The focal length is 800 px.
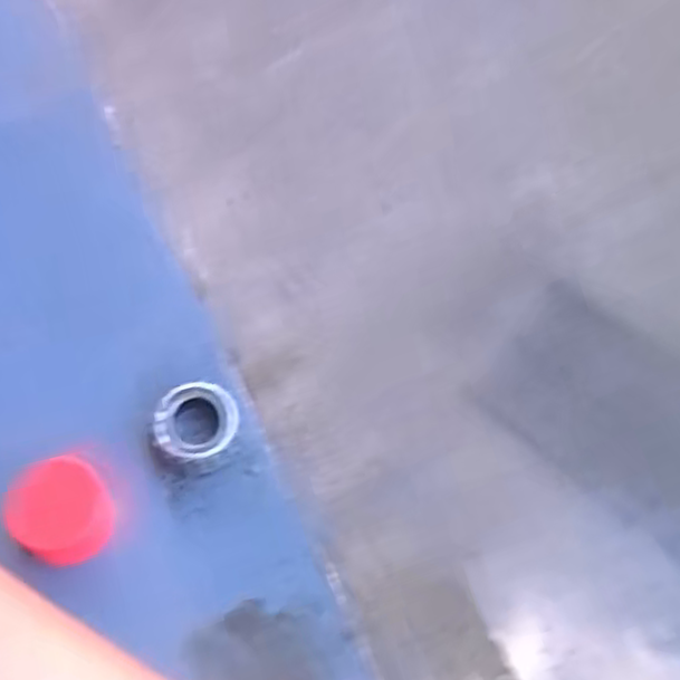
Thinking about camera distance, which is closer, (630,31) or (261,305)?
(261,305)

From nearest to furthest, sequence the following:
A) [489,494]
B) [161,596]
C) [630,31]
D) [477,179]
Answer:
[161,596] → [489,494] → [477,179] → [630,31]

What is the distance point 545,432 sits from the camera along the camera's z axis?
0.653 m

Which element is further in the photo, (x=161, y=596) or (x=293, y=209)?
(x=293, y=209)

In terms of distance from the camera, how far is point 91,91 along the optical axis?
0.794 m

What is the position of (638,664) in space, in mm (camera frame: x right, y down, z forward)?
(209, 228, 575)

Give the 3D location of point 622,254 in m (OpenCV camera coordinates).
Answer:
(0.260, -0.079, 0.741)

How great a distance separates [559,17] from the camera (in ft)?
2.873

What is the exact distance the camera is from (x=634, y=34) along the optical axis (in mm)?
875

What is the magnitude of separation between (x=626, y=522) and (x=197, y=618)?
1.088ft

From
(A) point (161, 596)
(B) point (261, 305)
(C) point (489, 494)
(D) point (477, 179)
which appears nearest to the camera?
(A) point (161, 596)

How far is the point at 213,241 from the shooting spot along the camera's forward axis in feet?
2.354

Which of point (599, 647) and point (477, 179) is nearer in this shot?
point (599, 647)

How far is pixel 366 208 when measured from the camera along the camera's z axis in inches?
29.11

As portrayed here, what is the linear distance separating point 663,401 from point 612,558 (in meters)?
0.145

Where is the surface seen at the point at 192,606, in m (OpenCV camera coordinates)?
(-0.105, 0.189, 0.568)

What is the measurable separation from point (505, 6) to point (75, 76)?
0.467 meters

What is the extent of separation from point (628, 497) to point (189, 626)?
0.347 m

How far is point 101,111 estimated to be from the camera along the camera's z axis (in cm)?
78.2

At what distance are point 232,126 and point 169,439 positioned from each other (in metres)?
0.337

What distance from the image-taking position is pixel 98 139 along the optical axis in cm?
77.0

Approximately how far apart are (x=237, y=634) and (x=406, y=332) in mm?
276

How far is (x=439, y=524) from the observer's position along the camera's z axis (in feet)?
2.005
